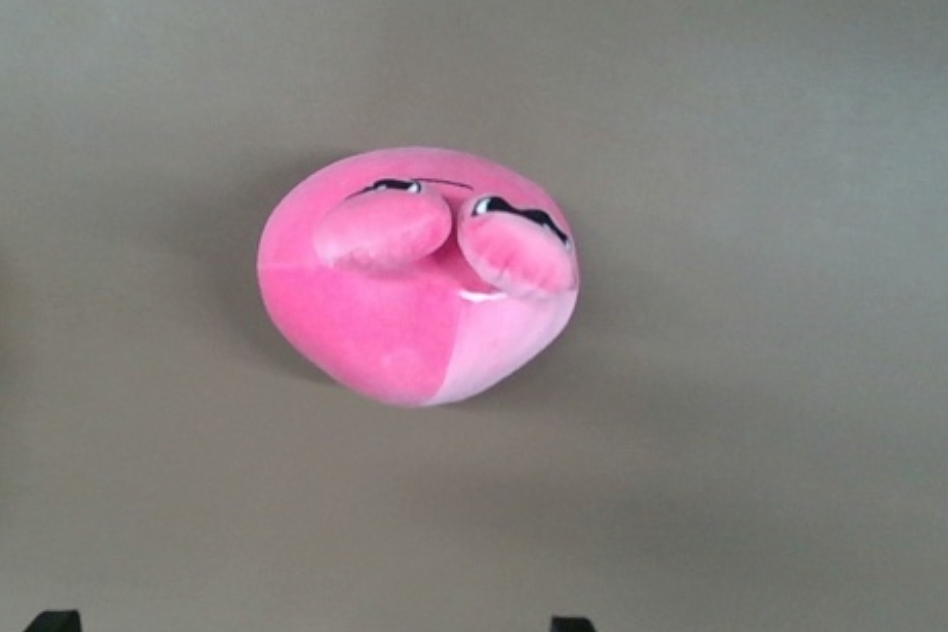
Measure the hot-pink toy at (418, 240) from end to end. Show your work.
True size ≈ 13.6 cm
Edges: (418, 148), (418, 405)
Size in pixels = 405 − 148 = 257 px
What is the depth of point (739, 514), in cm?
57.1
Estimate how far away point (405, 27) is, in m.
0.494
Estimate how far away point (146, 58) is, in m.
0.498
